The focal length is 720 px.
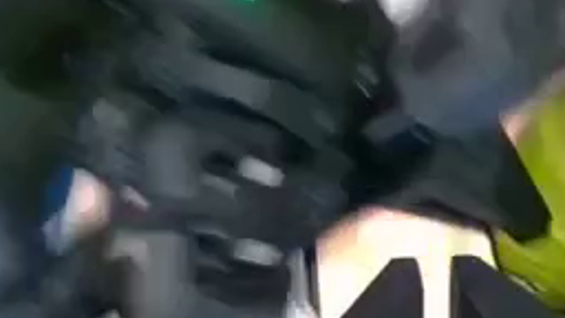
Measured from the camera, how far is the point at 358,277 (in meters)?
0.64

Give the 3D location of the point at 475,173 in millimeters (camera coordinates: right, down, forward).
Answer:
(60, 4, 214)

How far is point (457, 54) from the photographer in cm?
14.0

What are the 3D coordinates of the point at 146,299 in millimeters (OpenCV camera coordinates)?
(-30, 31, 164)

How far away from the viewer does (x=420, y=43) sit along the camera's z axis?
148 mm

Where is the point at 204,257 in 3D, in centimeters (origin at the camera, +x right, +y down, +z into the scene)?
(-1.7, 2.3, 16.7)

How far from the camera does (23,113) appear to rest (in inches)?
5.87

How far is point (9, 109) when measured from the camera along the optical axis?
147 millimetres

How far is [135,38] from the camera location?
177mm

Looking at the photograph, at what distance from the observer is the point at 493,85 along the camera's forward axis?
0.460 ft

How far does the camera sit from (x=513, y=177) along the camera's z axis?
22.5cm

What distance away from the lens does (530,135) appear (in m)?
0.23

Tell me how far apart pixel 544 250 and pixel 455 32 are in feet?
0.40
